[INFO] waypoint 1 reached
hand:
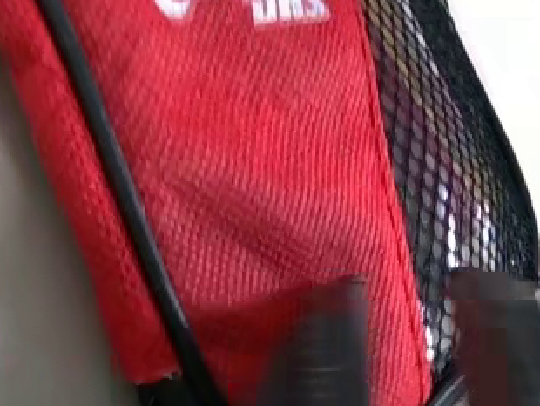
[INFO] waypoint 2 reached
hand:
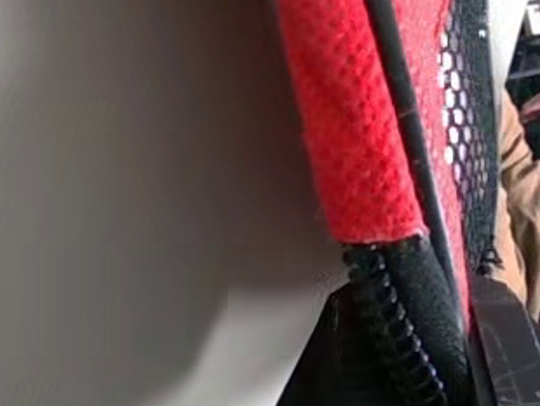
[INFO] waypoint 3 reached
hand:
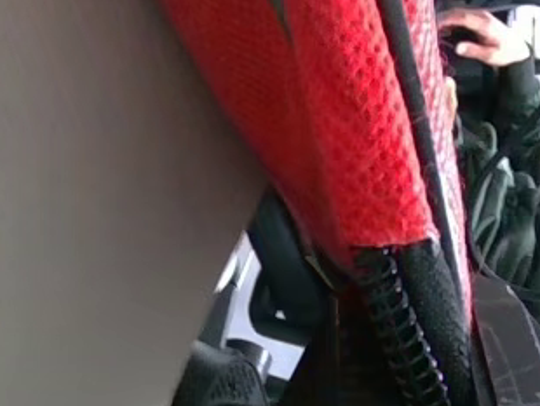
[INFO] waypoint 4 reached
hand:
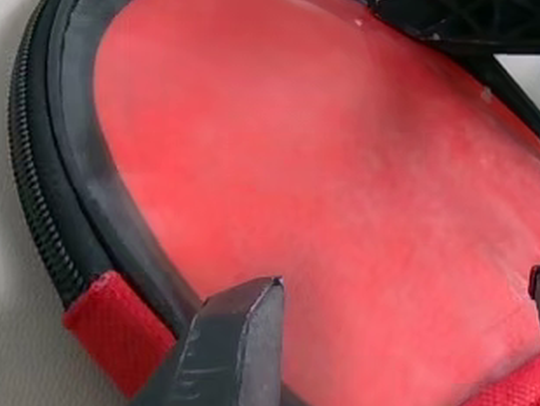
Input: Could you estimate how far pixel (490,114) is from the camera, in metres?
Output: 0.226 m.
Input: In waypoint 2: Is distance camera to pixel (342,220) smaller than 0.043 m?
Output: No.
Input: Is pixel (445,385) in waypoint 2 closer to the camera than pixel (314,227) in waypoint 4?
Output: Yes.
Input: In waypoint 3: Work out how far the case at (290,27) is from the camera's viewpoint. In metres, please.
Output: 0.060 m.
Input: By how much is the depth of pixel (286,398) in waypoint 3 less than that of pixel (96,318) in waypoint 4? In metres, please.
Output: 0.047 m.
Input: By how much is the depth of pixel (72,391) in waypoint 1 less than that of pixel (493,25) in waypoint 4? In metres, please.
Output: 0.113 m.
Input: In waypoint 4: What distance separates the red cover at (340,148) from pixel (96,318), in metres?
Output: 0.094 m.
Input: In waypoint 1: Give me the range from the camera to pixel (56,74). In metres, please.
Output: 0.090 m.
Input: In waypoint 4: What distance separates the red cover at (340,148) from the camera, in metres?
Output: 0.189 m.
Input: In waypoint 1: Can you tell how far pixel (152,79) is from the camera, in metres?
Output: 0.098 m.
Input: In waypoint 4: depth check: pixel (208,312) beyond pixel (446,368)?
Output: No.
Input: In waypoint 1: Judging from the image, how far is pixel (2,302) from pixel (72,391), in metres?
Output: 0.016 m.
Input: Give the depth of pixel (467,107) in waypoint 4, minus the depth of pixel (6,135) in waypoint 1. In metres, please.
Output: 0.119 m.
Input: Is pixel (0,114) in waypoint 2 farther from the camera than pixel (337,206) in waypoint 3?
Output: Yes.
